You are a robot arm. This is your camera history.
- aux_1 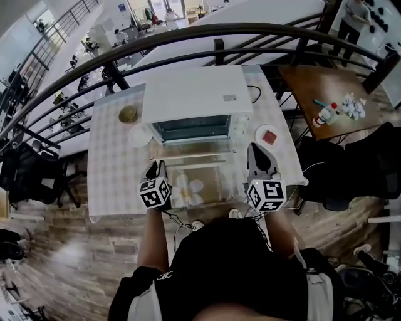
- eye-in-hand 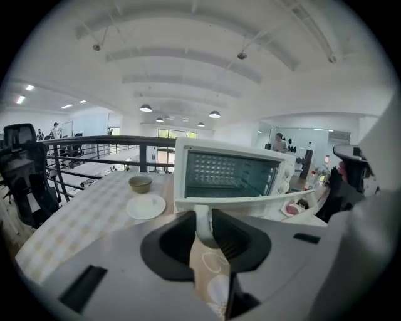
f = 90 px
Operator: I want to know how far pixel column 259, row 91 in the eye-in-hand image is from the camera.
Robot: 9.3 ft
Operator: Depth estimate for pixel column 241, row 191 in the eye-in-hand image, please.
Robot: 1.6 ft
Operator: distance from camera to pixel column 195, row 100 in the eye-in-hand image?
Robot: 14.9 ft
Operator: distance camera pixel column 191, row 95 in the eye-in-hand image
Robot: 14.1 ft
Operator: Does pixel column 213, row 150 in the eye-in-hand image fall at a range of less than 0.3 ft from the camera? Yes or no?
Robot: no
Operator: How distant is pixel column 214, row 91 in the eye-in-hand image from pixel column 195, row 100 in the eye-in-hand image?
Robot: 4.0 ft
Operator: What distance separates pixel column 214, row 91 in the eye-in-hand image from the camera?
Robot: 12.4 ft
